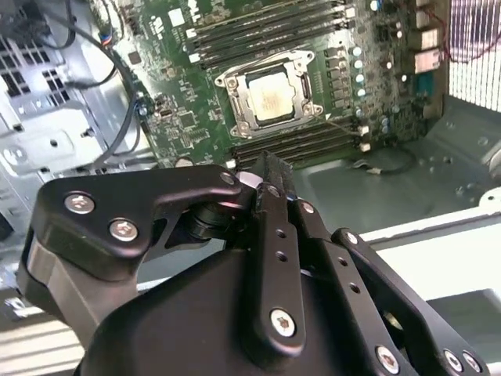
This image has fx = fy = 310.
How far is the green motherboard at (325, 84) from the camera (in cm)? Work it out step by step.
Real size ≈ 30.7 cm
Opposite edges: (138, 84), (434, 84)
Apparent size = 434 − 138 = 296 px
Depth = focal length × real size ÷ apparent size = 310 × 30.7 ÷ 296 = 32.2 cm
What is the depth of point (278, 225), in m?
0.096
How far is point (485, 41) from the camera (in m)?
0.233
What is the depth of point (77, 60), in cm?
32.1
